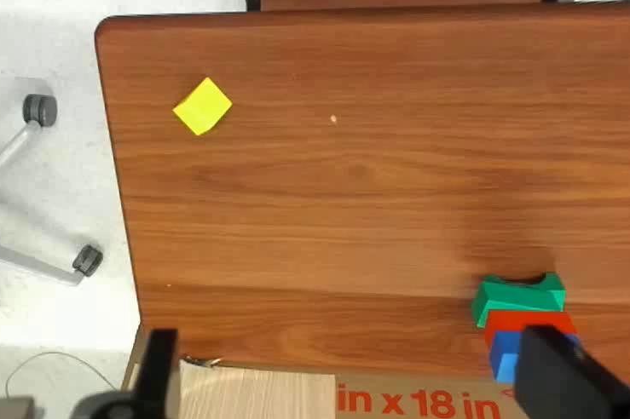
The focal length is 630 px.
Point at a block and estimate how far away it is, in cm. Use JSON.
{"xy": [202, 108], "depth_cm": 51.1}
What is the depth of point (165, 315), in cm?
64.3
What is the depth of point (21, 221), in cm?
149.4
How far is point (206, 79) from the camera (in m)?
0.500
